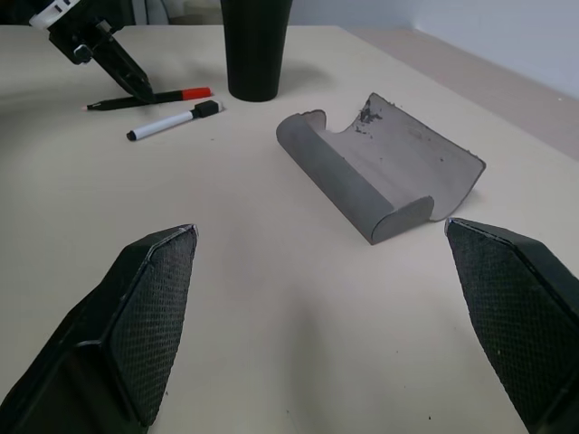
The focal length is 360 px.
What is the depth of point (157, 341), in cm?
7.2
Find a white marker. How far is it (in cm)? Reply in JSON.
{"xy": [205, 108], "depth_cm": 37.4}
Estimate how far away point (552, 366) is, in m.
0.061
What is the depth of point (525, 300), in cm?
6.7
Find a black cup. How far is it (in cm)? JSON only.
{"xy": [256, 47], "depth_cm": 37.3}
